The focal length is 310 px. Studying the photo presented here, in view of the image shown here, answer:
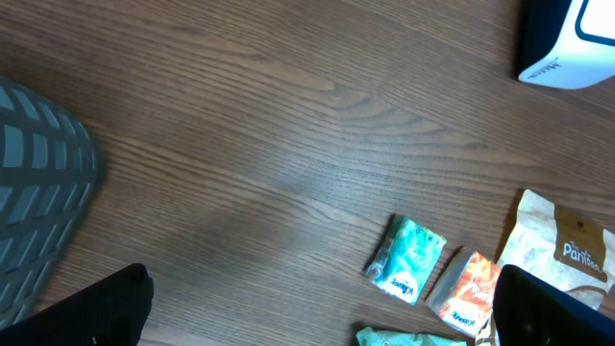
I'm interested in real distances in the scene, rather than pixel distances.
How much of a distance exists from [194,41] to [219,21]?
0.03m

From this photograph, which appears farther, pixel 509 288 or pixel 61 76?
pixel 61 76

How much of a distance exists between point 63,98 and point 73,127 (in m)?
0.09

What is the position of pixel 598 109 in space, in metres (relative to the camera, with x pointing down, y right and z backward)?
(-0.077, 0.345, -0.370)

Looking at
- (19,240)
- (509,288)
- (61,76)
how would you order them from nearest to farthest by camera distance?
(509,288), (19,240), (61,76)

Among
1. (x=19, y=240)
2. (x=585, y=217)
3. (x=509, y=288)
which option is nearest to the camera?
(x=509, y=288)

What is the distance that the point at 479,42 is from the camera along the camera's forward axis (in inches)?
13.85

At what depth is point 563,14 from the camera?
0.979 feet

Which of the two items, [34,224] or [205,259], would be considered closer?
[34,224]

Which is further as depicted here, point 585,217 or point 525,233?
point 585,217

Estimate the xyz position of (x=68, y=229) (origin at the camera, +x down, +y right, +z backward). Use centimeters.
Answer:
(4.6, -19.9, -25.5)

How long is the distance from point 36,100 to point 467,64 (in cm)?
39.1

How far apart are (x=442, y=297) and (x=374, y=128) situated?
0.19m

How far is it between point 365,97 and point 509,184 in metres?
0.19

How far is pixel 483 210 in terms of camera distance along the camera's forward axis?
34.5 centimetres

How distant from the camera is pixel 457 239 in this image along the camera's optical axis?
33.9 centimetres

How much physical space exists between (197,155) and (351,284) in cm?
20.3

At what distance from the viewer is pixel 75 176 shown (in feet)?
0.74

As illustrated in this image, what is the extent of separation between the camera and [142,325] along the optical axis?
0.09 meters

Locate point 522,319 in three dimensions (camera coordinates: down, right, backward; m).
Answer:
(0.038, 0.056, -0.081)

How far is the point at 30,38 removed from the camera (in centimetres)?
28.9

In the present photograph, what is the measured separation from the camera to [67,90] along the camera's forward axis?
0.959 feet

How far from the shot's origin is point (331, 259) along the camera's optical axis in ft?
1.05
